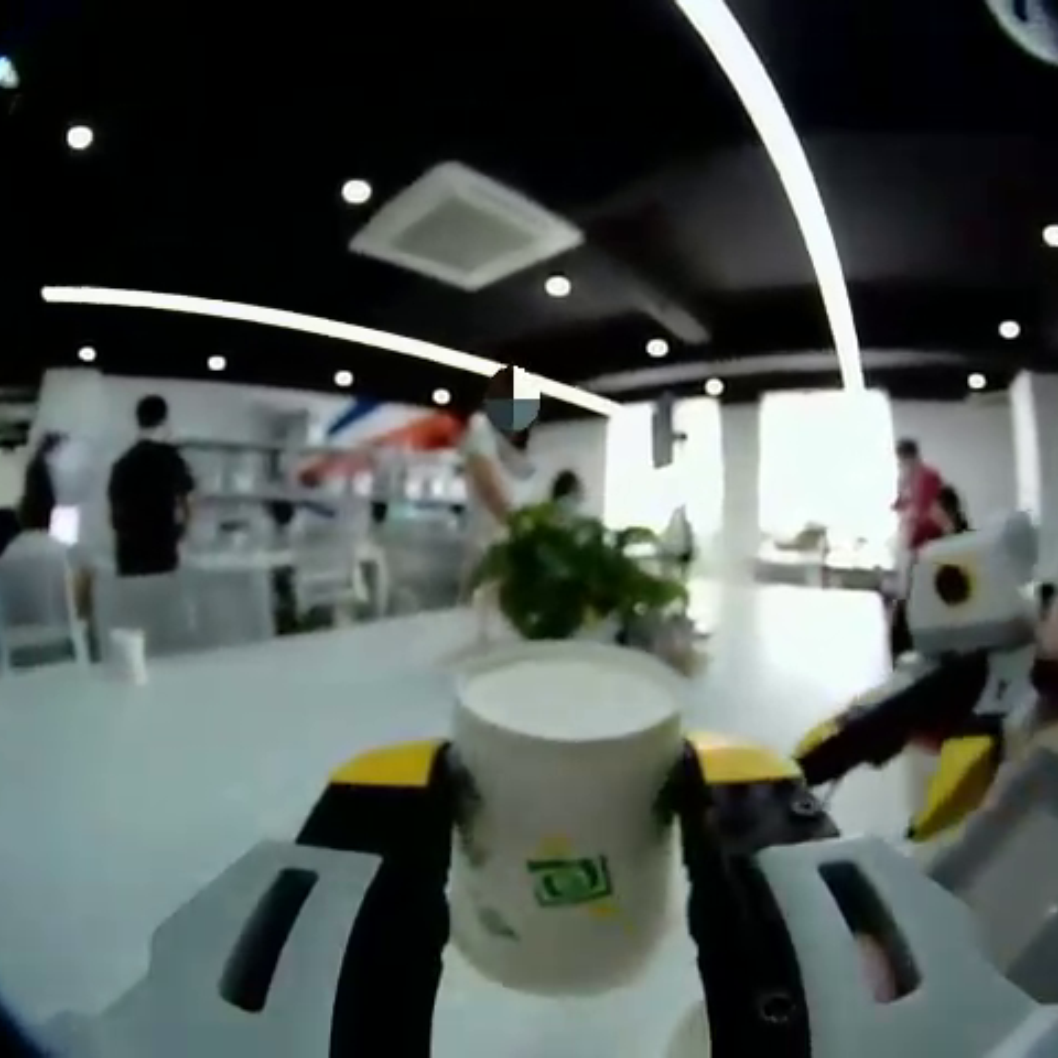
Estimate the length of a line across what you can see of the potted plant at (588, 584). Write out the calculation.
Actual span ≈ 37.4 cm
Endpoints: (482, 556), (682, 609)
Span in the image = sqrt((682 - 482)^2 + (609 - 556)^2) = 207 px
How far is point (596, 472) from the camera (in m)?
6.169
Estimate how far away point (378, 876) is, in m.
0.056
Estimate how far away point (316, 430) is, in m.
4.686
